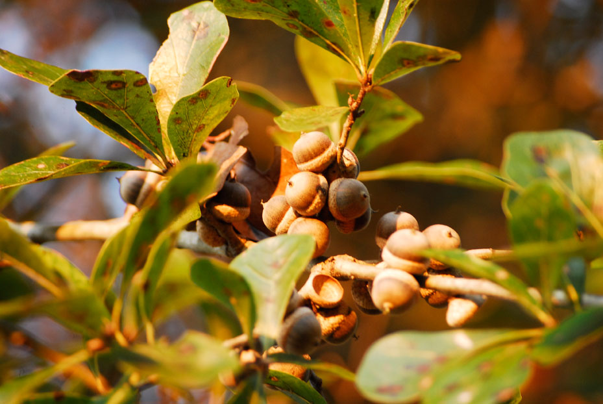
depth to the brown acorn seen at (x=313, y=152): 7 inches
